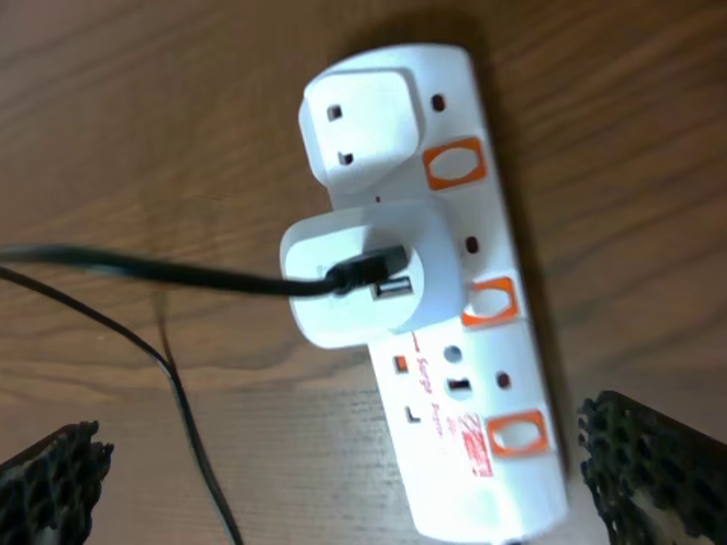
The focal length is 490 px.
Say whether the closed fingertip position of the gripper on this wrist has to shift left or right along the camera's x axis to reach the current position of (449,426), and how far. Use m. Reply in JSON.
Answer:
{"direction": "right", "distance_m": 0.043}

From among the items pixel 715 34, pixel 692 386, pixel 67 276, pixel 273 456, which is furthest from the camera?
pixel 67 276

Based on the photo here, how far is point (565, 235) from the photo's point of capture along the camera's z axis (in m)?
0.201

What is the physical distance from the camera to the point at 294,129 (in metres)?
0.234

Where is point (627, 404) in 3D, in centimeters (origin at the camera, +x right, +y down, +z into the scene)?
(4.5, 2.3, 8.9)

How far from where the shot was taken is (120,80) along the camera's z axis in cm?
26.7

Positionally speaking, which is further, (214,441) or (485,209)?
(214,441)

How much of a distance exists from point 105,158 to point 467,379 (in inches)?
9.44

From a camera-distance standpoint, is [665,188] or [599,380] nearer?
[665,188]

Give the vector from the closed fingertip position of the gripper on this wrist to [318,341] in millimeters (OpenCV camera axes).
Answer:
(-9, -8, 93)

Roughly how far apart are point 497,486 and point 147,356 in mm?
216

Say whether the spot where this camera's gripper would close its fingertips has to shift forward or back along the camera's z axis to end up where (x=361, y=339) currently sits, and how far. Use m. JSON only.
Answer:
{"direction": "forward", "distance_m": 0.087}

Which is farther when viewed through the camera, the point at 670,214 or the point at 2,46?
the point at 2,46

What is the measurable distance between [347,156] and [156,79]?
13.4 cm

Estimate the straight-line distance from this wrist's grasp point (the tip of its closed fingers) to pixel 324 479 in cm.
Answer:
19.0

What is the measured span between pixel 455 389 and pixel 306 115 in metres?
0.126

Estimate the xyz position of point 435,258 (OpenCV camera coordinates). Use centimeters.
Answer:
(2.3, -0.5, 16.2)

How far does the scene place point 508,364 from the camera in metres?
0.195

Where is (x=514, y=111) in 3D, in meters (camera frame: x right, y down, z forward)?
(0.059, -0.064, 0.199)

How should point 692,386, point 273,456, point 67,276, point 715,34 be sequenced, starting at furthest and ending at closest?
point 67,276 → point 273,456 → point 692,386 → point 715,34

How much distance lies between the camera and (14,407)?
36.7cm

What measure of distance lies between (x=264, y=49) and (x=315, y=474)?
222 mm

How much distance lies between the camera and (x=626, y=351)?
0.201m

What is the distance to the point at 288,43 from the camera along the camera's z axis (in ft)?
0.744

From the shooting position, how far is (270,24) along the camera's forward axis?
8.98 inches

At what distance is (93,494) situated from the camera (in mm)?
94

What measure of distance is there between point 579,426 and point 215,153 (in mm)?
214
